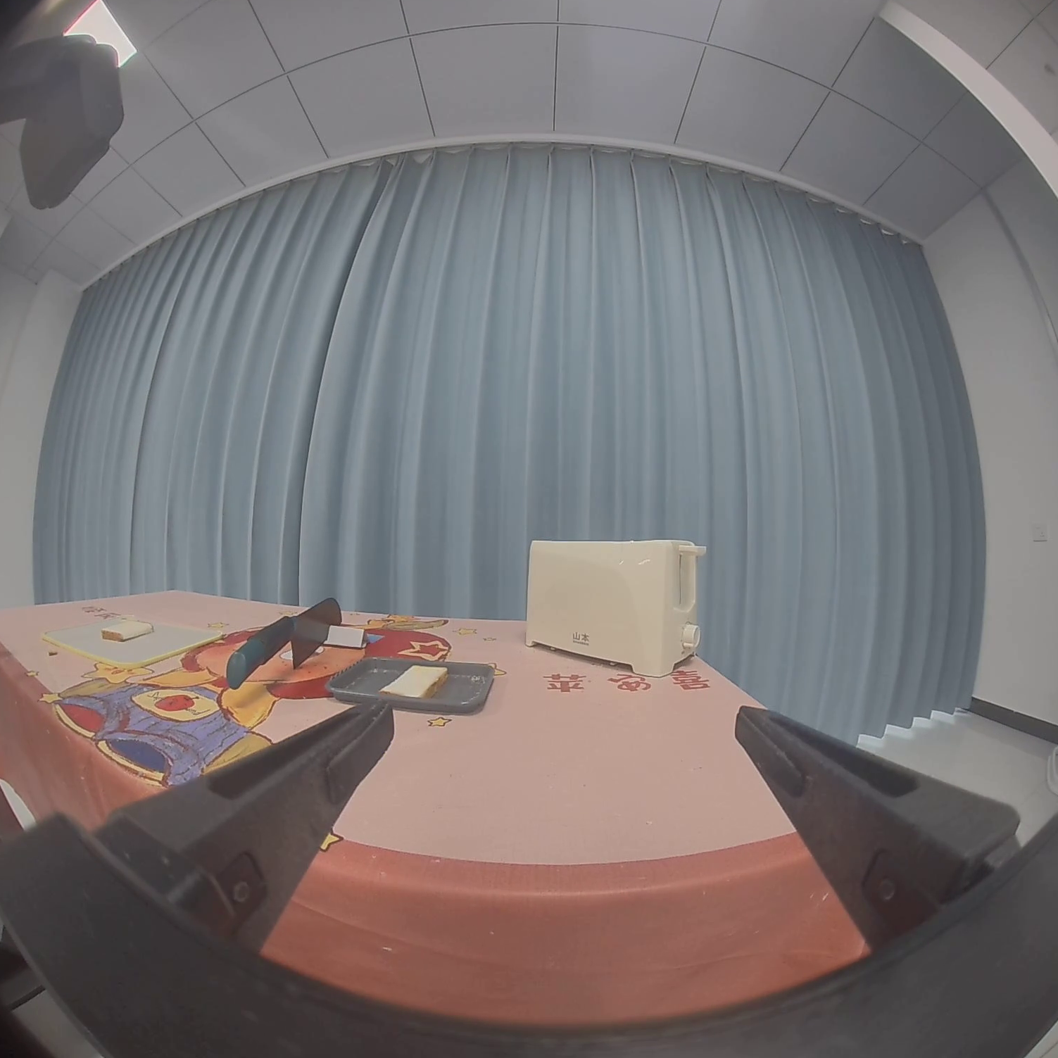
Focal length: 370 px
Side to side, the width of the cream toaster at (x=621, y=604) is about 15 centimetres.
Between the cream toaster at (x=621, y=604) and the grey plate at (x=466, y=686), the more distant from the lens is the cream toaster.
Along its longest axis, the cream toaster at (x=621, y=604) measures 24 centimetres.
